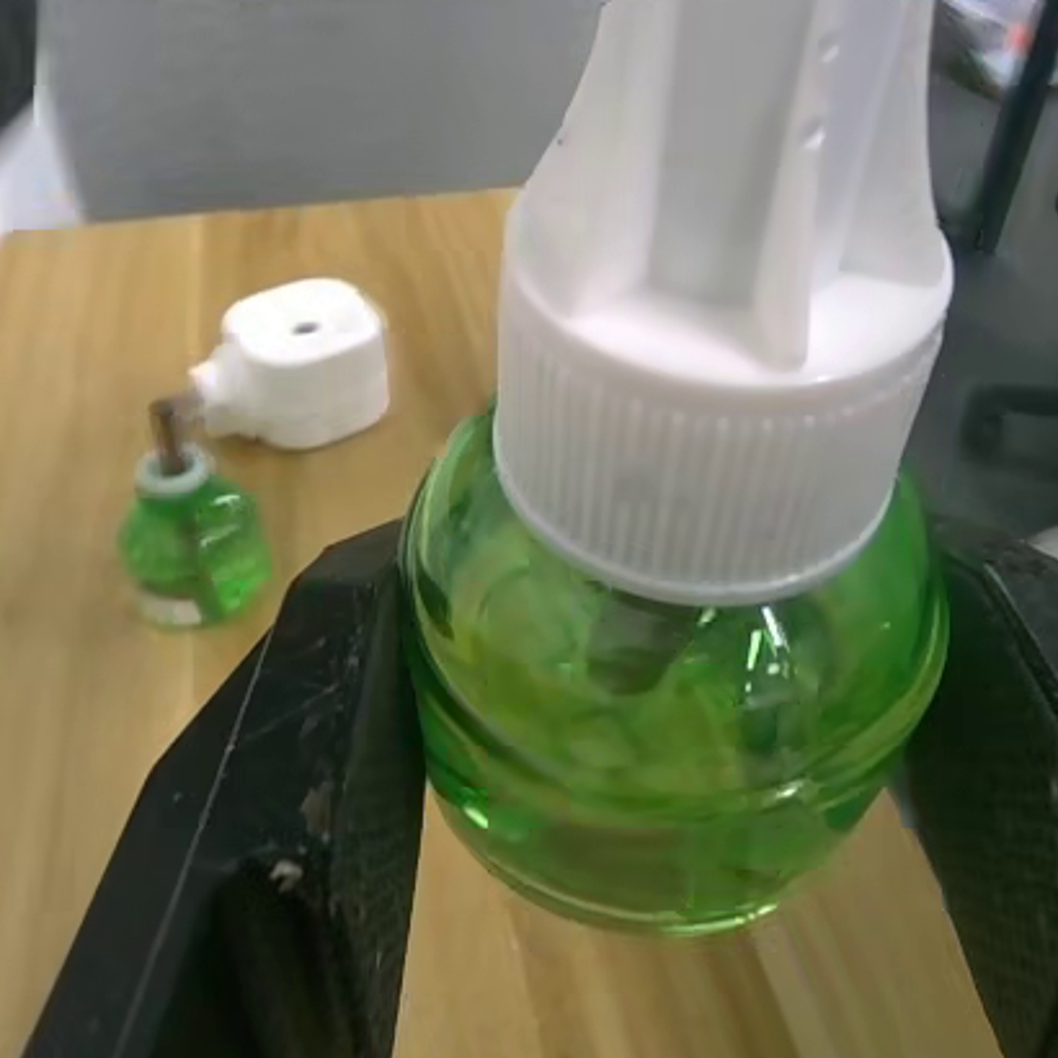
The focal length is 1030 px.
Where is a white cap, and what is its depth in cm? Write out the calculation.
Location: (728, 277)
Endpoints: (509, 220), (935, 220)
Size in the image = 935 - 509 = 426 px
Physical size ≈ 2.5 cm
Distance = focal length × physical size / size in the image = 1030 × 2.5 / 426 = 6.0 cm
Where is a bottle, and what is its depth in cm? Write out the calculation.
Location: (194, 545)
Endpoints: (120, 536), (242, 493)
Size in the image = √((242 - 120)² + (536 - 493)²) = 129 px
Physical size ≈ 3.6 cm
Distance = focal length × physical size / size in the image = 1030 × 3.6 / 129 = 28.7 cm
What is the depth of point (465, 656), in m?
0.069
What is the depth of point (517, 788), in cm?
7.0
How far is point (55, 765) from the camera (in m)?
0.275
